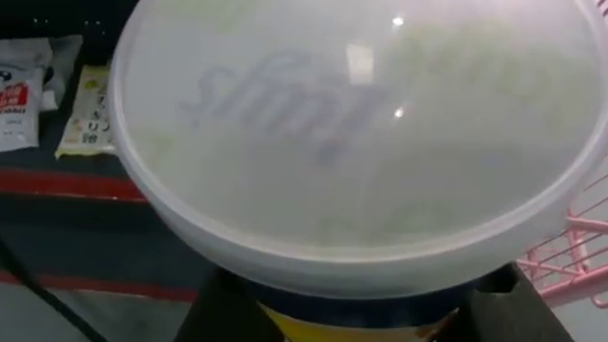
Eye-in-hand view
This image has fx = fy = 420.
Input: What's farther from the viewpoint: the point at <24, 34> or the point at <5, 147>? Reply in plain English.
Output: That's the point at <24, 34>.
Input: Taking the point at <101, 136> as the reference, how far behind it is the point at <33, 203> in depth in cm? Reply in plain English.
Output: by 40.1 centimetres
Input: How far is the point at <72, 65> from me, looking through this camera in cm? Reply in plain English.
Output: Roughly 78.6 centimetres.
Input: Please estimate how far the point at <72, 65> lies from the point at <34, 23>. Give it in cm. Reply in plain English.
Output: Best guess: 10.8 centimetres.
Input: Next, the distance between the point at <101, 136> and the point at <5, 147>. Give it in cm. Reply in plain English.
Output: 15.9 centimetres
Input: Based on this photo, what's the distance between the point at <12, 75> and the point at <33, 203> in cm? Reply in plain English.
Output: It comes to 47.1 centimetres.
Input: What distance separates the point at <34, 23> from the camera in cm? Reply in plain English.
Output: 79.4 centimetres or so.
